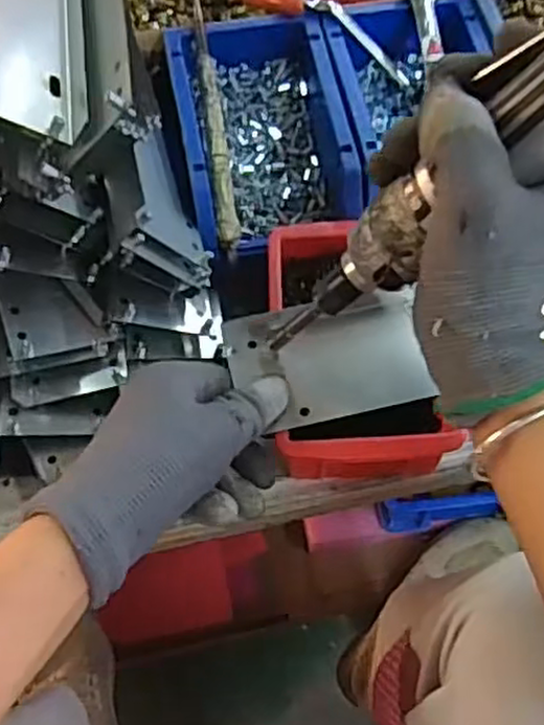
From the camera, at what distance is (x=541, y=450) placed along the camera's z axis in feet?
0.942

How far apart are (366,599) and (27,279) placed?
49.8cm

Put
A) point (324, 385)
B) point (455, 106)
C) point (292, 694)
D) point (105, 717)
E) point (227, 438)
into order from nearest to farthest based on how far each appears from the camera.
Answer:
1. point (455, 106)
2. point (227, 438)
3. point (324, 385)
4. point (105, 717)
5. point (292, 694)

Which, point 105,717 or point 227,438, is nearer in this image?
point 227,438

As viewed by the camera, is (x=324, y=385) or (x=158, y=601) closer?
(x=324, y=385)

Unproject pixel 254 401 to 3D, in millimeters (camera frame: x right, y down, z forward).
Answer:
(-8, 19, 351)

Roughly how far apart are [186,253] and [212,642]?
486 millimetres

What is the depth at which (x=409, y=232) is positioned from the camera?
312 mm

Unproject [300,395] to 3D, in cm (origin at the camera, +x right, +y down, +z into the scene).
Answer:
(1.6, 2.0, 41.7)

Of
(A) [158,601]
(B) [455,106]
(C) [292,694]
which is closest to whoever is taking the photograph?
(B) [455,106]

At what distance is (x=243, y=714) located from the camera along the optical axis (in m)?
1.069

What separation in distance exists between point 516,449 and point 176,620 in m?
0.532

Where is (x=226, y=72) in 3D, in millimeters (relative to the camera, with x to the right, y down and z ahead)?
(-31, -193, 517)

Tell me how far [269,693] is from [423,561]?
47.5cm

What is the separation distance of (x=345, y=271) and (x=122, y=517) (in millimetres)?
150

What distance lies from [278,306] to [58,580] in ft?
0.657

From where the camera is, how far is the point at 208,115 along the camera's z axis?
0.469m

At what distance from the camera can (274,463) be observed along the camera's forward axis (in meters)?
0.415

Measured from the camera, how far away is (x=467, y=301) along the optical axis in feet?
0.946

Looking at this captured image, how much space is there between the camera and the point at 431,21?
506 mm

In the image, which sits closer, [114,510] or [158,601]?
[114,510]

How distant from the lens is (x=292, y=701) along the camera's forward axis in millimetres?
1065

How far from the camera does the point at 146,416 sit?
33.8 cm
